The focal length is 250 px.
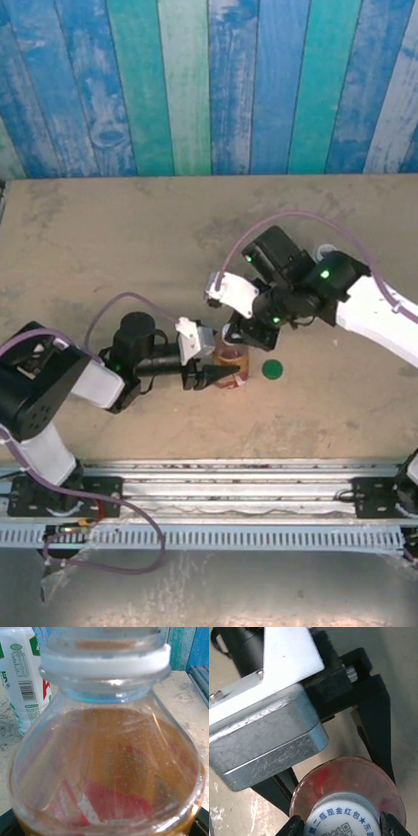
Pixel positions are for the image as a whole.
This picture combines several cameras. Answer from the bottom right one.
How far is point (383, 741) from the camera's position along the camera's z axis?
15.1 centimetres

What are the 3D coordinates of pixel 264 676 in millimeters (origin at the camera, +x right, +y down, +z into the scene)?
(-17, -19, 89)

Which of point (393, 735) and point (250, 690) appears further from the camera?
point (393, 735)

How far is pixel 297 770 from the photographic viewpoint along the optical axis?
282 millimetres

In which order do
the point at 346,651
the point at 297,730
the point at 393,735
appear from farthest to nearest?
the point at 346,651
the point at 393,735
the point at 297,730

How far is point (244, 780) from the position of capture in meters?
0.09

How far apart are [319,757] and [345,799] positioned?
0.19 metres

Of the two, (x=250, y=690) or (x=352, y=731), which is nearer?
(x=250, y=690)

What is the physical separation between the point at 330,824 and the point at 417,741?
8.24 inches

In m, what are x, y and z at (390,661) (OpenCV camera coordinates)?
(0.090, -0.082, 0.285)

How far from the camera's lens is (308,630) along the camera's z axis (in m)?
0.08

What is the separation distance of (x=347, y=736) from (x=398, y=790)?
0.08 m

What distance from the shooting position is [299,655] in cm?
8.5

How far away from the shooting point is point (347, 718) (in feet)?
0.93

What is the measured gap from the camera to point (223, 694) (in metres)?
0.10

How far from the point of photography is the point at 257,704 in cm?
8.7

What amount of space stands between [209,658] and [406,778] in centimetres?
27.8

